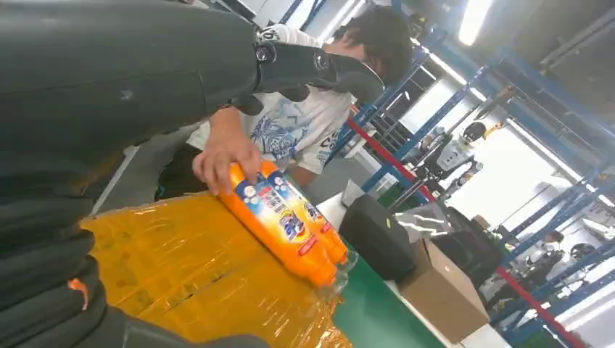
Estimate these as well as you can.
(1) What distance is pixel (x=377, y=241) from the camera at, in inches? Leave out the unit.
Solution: 32.0
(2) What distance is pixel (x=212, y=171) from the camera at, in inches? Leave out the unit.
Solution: 21.2
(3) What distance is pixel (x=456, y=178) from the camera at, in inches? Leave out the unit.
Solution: 130.3
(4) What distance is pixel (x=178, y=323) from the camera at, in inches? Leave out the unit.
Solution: 12.8
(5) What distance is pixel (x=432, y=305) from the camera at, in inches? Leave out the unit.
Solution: 32.4
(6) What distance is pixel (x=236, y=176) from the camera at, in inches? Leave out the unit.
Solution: 21.8
